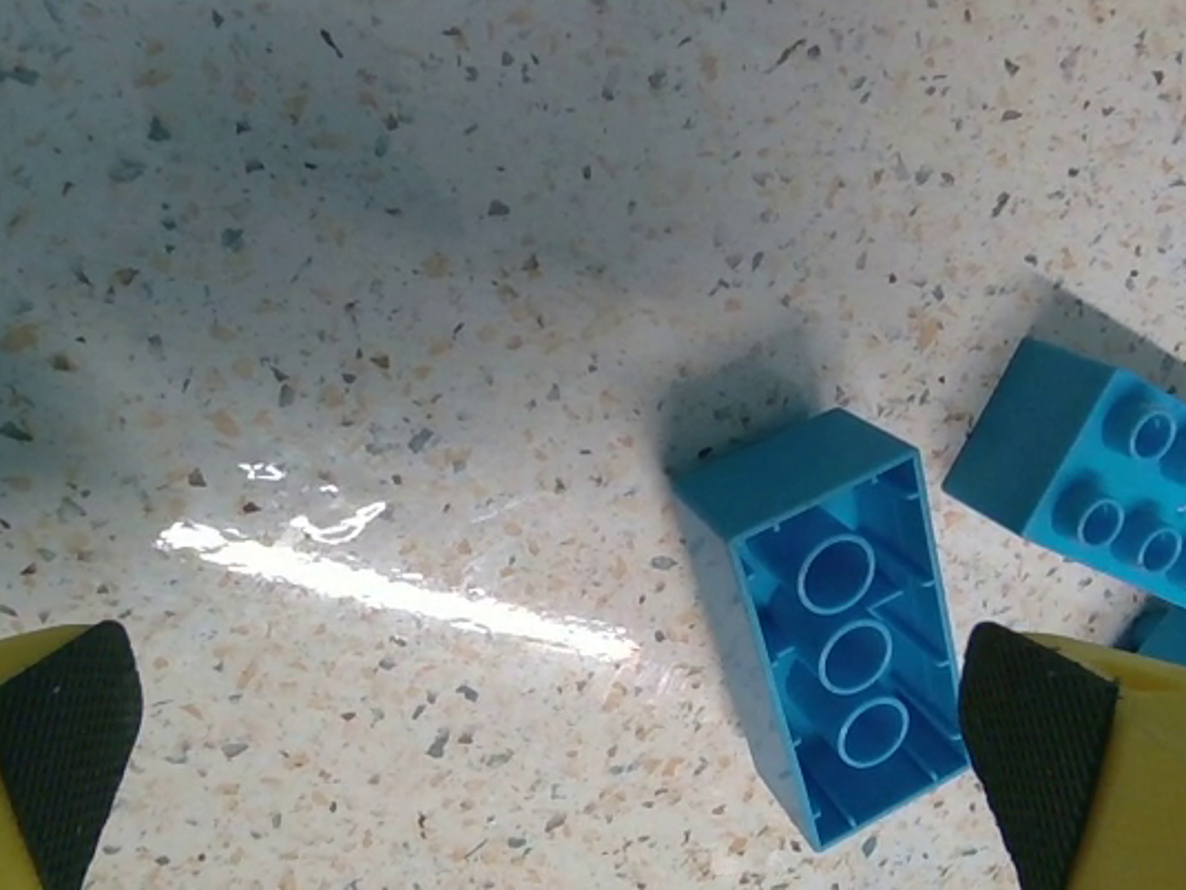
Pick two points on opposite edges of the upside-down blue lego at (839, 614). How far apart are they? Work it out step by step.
Real size ~ 6.7 cm
Edge pixels: (783, 427), (898, 809)
Apparent size = sqrt((898 - 783)**2 + (809 - 427)**2) = 399 px
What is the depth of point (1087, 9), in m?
0.137
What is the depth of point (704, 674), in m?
0.152
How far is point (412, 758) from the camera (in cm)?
14.0
